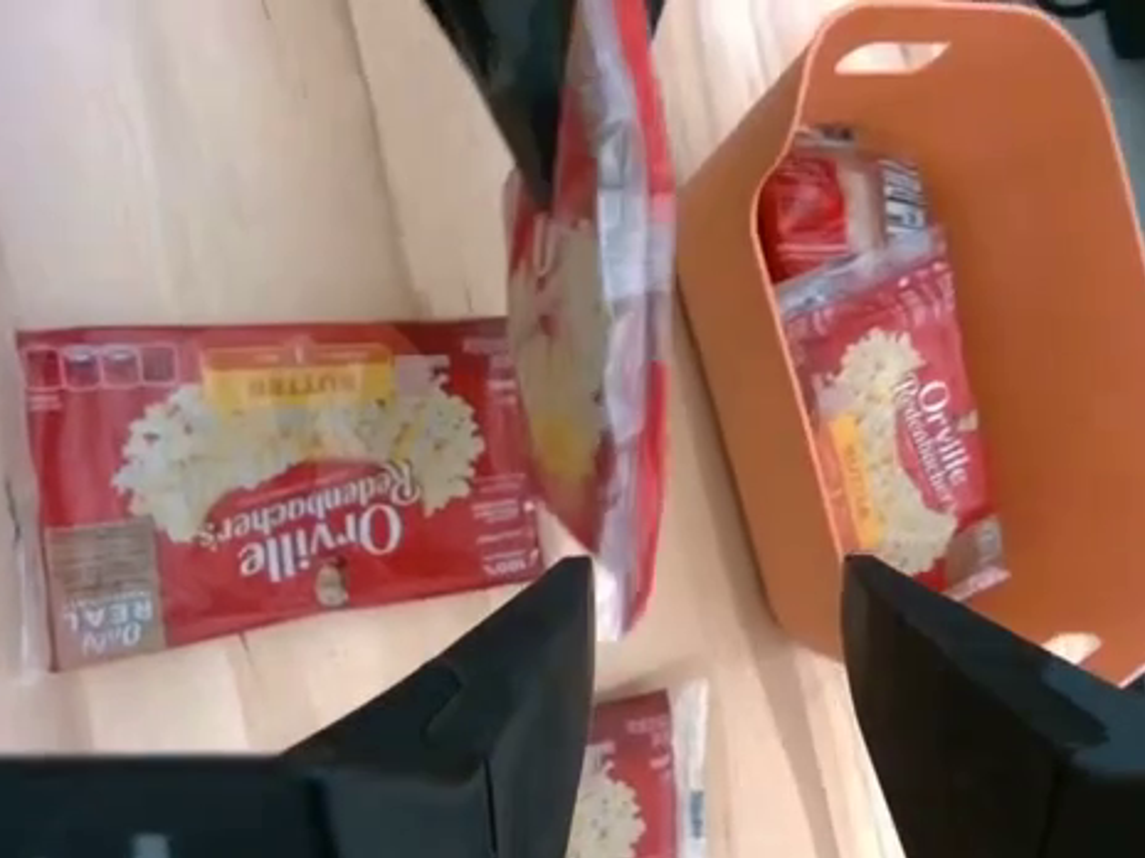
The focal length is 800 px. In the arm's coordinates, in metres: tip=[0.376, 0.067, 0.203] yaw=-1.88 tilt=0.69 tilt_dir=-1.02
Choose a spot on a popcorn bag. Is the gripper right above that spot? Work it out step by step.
Popcorn bag: at (280, 464)
Where the gripper would land: (412, 570)
Offset right in the image: about -0.046 m
Offset up in the image: about 0.036 m
Image right, in the arm's axes = (cos(yaw), sin(yaw)) = (cos(-1.88), sin(-1.88)) = (-0.304, -0.953)
Image up, in the arm's axes = (-sin(yaw), cos(yaw)) = (0.953, -0.304)
Move = offset right * image right + offset up * image up = -0.046 * (-0.304, -0.953) + 0.036 * (0.953, -0.304) = (0.048, 0.033) m
Target = tip + move = (0.376, 0.067) + (0.048, 0.033) = (0.424, 0.100) m
Length of the move = sqrt(0.048^2 + 0.033^2) = 0.058 m
Lined up (within 0.02 m)? 0.058 >= 0.02, so no
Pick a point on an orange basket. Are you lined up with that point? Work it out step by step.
Orange basket: at (993, 114)
Where the gripper would land: (412, 570)
Offset right in the image: about 0.247 m
Offset up in the image: about 0.215 m
Image right, in the arm's axes = (cos(yaw), sin(yaw)) = (cos(-1.88), sin(-1.88)) = (-0.304, -0.953)
Image up, in the arm's axes = (-sin(yaw), cos(yaw)) = (0.953, -0.304)
Move = offset right * image right + offset up * image up = 0.247 * (-0.304, -0.953) + 0.215 * (0.953, -0.304) = (0.130, -0.301) m
Target = tip + move = (0.376, 0.067) + (0.130, -0.301) = (0.506, -0.234) m
Length of the move = sqrt(0.130^2 + (-0.301)^2) = 0.328 m
Lined up (within 0.02 m)? 0.328 >= 0.02, so no
